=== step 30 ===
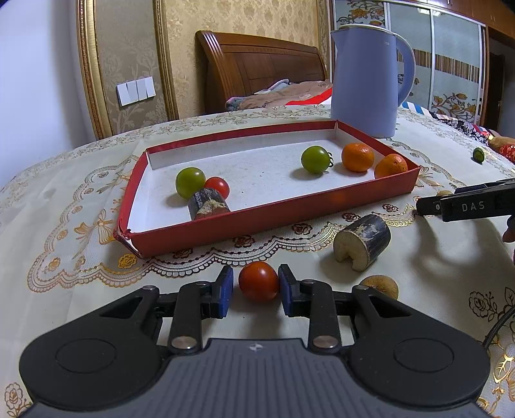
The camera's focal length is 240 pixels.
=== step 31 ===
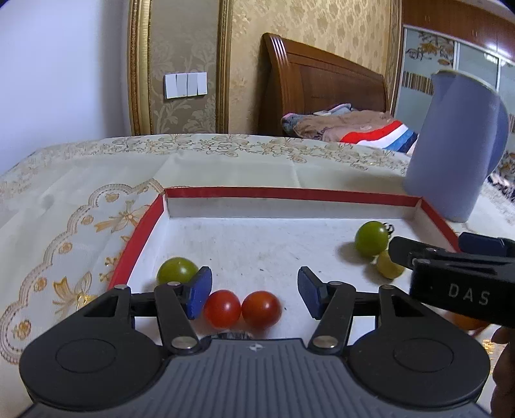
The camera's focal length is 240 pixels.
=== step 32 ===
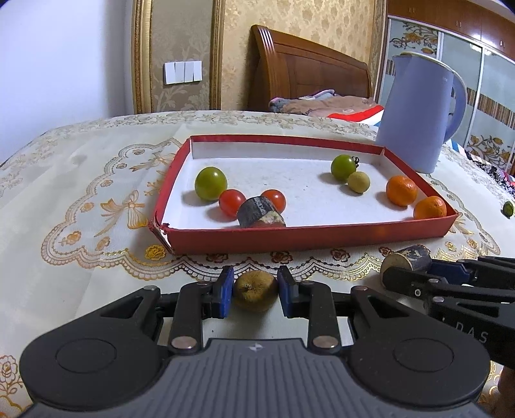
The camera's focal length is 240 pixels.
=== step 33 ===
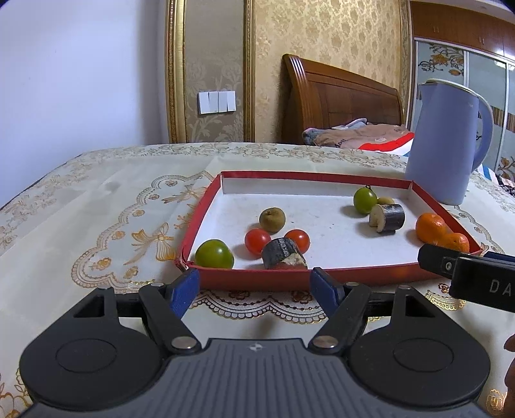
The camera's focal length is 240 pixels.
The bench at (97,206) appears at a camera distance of 32.5 cm.
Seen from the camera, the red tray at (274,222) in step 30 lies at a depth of 20.8 cm.
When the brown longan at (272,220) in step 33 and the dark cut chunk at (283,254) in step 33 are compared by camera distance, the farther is the brown longan.
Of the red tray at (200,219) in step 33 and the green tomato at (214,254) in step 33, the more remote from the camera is the red tray.
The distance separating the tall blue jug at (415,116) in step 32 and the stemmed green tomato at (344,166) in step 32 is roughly 23.3 cm.
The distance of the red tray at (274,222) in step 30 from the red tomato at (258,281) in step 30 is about 8.1 cm.
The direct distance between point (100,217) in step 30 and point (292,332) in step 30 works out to 23.6 cm.
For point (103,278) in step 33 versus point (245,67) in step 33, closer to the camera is point (103,278) in step 33.
